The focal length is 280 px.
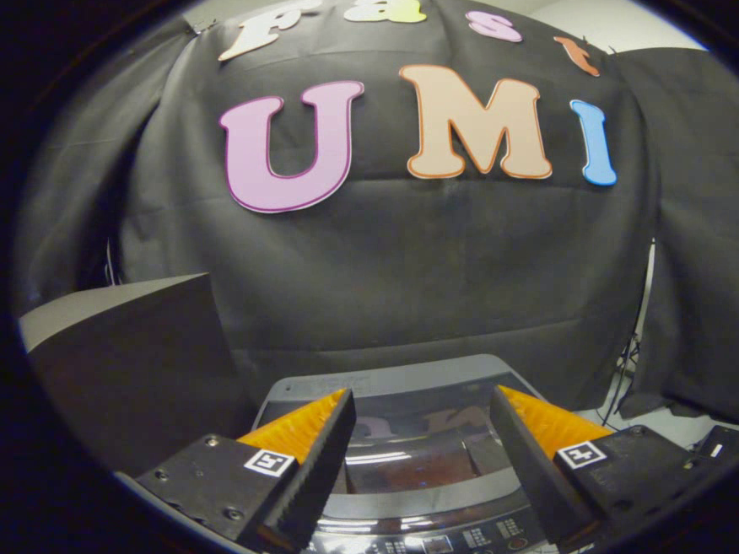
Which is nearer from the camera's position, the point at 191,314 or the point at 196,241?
the point at 191,314

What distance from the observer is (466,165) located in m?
0.461

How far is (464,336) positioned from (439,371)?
217mm

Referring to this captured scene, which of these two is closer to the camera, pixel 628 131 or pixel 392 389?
pixel 392 389

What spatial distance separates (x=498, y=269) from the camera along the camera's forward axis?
0.520 m

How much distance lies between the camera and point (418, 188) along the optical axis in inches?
18.84

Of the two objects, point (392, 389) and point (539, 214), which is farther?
point (539, 214)

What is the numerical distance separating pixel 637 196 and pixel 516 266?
500mm

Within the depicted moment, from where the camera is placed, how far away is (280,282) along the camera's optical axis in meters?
0.526

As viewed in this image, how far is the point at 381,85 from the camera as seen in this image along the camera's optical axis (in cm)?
41.8

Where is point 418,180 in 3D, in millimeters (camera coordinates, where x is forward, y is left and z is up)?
(474, -83, 203)

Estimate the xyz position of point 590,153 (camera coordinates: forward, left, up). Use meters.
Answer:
(0.443, -0.514, 0.361)

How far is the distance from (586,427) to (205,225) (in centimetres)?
63.7

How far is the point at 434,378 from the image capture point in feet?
1.151

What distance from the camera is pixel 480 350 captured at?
55.9cm

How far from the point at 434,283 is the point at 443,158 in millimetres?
277

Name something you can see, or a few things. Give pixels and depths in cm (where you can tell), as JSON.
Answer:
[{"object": "top-loading washing machine", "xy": [393, 380], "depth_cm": 36.3}, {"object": "control panel", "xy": [439, 544]}]

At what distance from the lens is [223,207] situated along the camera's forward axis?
0.488 m
